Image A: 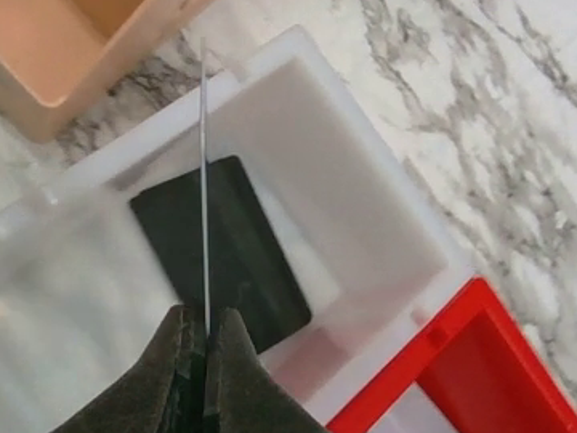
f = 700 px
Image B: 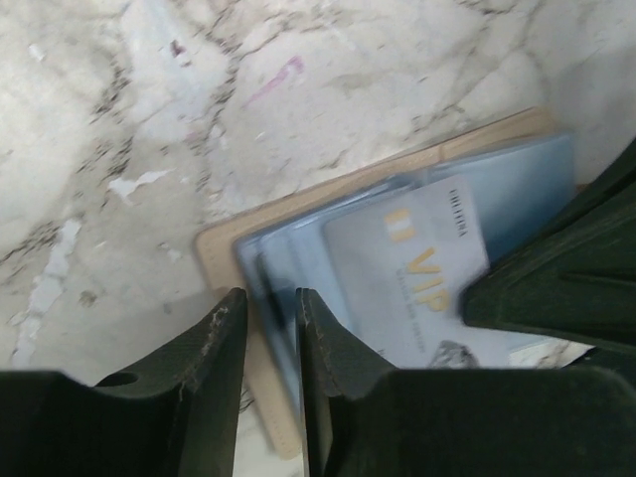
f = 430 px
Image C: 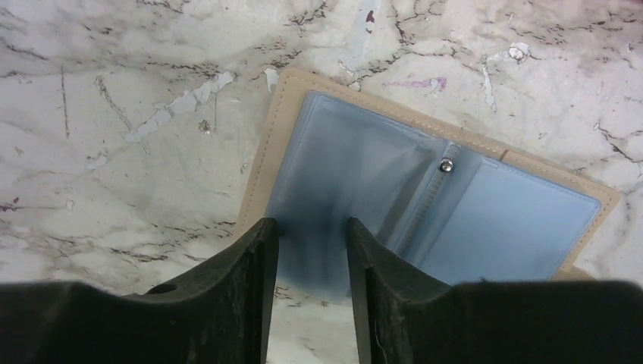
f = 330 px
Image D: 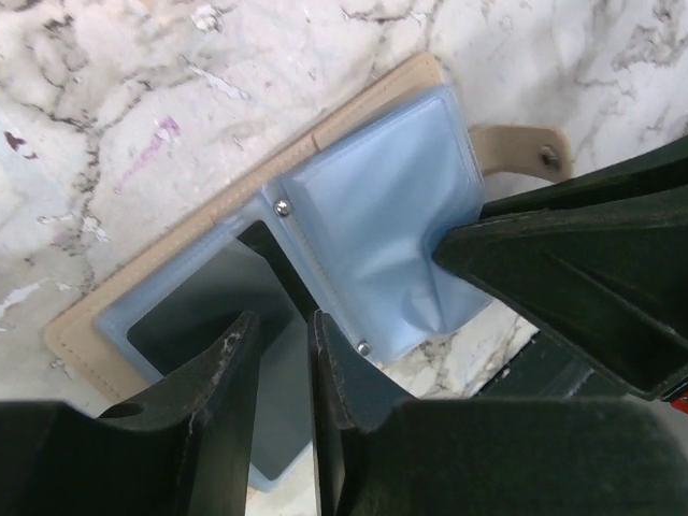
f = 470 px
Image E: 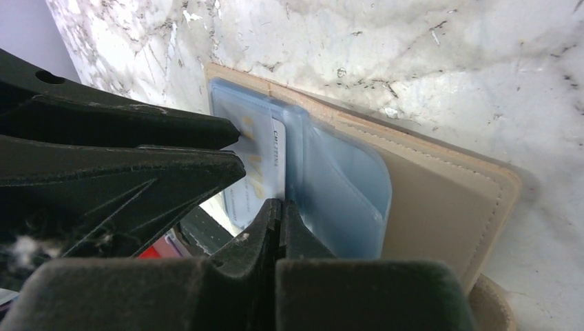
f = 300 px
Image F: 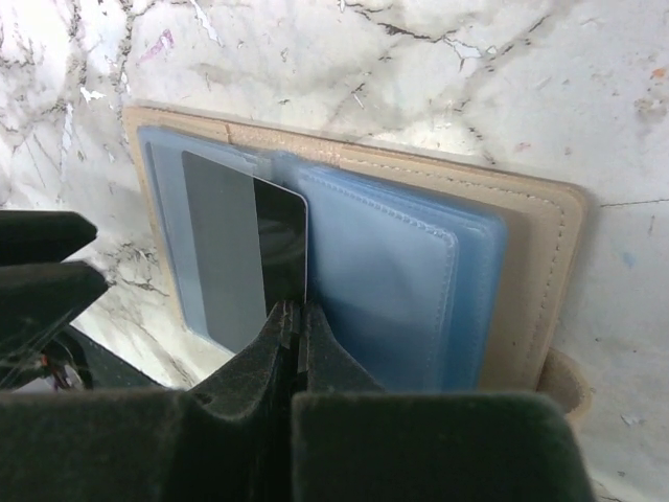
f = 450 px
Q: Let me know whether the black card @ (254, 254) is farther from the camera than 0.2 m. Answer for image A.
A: Yep.
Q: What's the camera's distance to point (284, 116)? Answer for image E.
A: Point (284, 116) is at a depth of 0.128 m.
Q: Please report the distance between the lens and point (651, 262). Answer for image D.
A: The image puts point (651, 262) at a depth of 0.142 m.
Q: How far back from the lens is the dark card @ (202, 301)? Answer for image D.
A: The camera is separated from the dark card @ (202, 301) by 0.139 m.
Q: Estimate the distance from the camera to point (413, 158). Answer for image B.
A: The z-distance from the camera to point (413, 158) is 0.172 m.
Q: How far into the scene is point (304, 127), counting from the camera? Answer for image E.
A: Measured from the camera, point (304, 127) is 0.125 m away.
